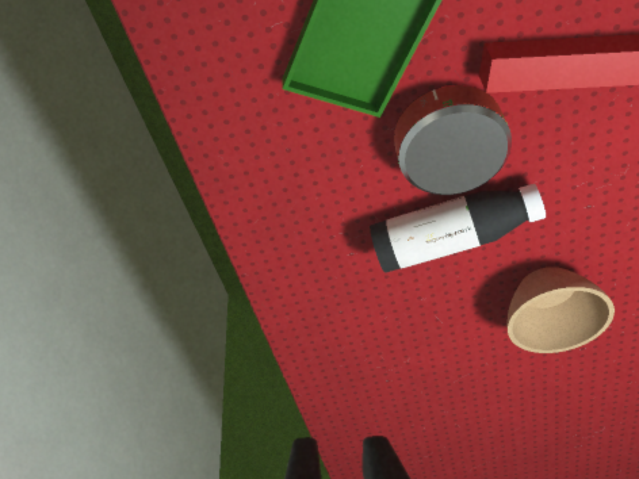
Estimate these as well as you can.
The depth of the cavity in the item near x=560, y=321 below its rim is 4 cm.
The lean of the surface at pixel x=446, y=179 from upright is 90 degrees.
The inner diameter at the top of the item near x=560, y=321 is 9 cm.
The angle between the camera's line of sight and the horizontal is 46 degrees.
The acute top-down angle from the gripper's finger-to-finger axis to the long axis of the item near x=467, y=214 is 22 degrees.
